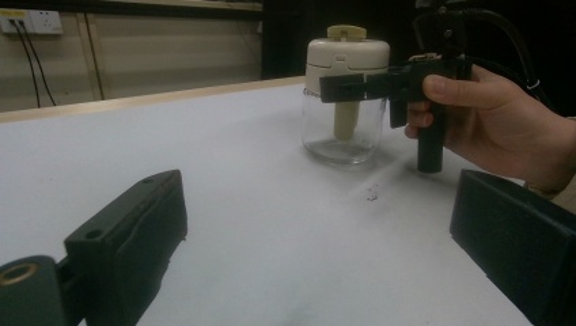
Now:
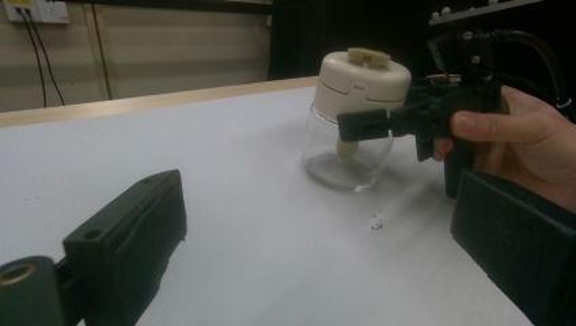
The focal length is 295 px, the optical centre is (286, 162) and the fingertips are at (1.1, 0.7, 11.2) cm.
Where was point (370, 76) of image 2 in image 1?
[349, 47]
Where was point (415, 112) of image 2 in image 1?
[387, 75]
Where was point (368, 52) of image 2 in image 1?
[345, 26]
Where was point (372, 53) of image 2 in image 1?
[348, 27]
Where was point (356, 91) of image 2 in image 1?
[338, 63]
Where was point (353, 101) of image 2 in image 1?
[337, 71]
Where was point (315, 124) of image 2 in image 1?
[310, 103]
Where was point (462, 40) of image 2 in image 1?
[438, 15]
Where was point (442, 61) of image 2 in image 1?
[421, 40]
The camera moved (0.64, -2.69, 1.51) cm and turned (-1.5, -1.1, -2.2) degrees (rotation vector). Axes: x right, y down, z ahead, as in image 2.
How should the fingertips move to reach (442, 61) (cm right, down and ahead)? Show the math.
Match in image 1: (421, 40)
Lens distortion: small
Corrected for the turn = (421, 40) rotated by (1.5, 1.1, 2.2) degrees = (434, 35)
Disparity in y = 35 − 61 = -26 px
Pixels from centre = 35 − 162 = -127 px
Depth = (focal length × move down − pixels from centre × move ahead) / disparity = (295 × (-2.69) − (-127) × 1.51) / (-26) = (-793.55 − (-191.77)) / (-26) = -601.78 / (-26) = 23.1 cm
Right of the camera = (x − centre x) × depth / focal length = (442 − 286) × 23.1 / 295 = 12.2 cm
Down from the camera = (y − centre y) × depth / focal length = (61 − 162) × 23.1 / 295 = -7.9 cm
From the fingertips = (right, down, depth) − fingertips = (12.2, -7.9, 23.1) − (1.1, 0.7, 11.2) = (11.1, -8.6, 11.9) cm
Between the fingers? no
